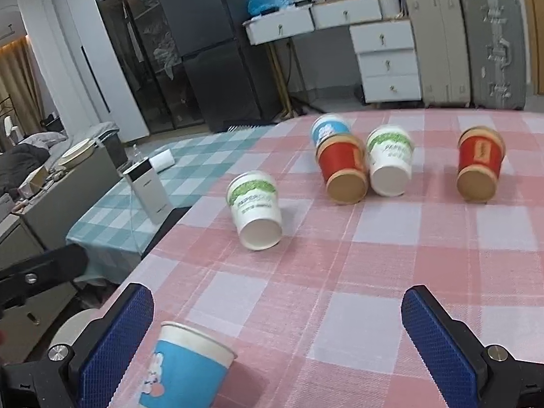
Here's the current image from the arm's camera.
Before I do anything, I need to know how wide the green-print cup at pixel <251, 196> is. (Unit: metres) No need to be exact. 0.06
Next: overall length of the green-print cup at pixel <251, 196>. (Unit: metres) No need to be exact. 0.10
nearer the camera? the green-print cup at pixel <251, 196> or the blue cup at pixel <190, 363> blue cup
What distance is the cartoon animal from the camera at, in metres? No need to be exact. 0.19
